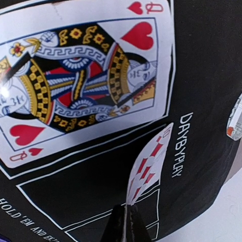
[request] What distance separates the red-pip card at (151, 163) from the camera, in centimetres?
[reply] About 12 cm.
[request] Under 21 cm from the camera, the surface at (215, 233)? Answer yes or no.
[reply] No.
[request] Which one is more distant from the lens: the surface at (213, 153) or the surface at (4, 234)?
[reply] The surface at (213, 153).
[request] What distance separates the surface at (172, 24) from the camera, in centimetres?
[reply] About 7 cm.
